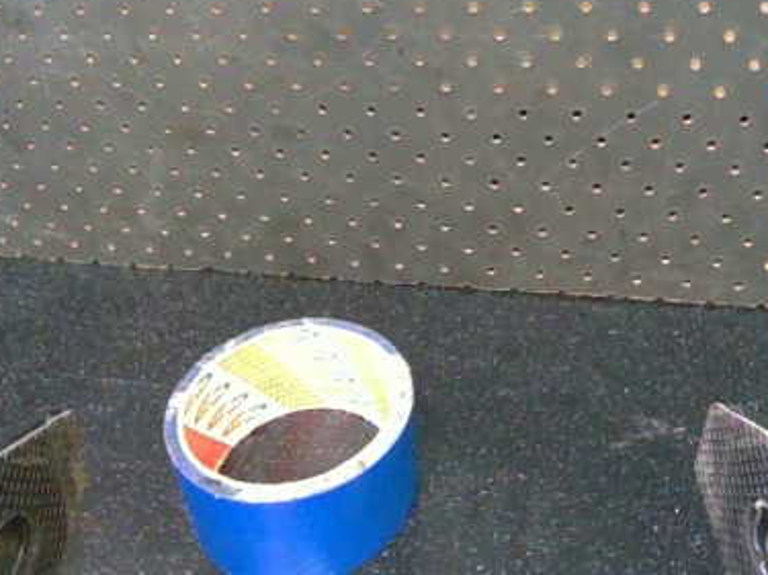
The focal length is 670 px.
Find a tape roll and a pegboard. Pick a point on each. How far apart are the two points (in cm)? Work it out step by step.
Tape roll: at (287, 420), depth ≈ 30.3 cm
Pegboard: at (633, 70), depth ≈ 31.2 cm
Offset across the image ≈ 22.6 cm
Depth offset = 31.2 - 30.3 = 0.9 cm
Total distance = √(offset across the image² + depth offset²) = √(22.6² + 0.9²) = 22.6 cm
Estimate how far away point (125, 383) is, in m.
0.330
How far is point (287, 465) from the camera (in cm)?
28.2
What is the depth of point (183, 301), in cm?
38.5
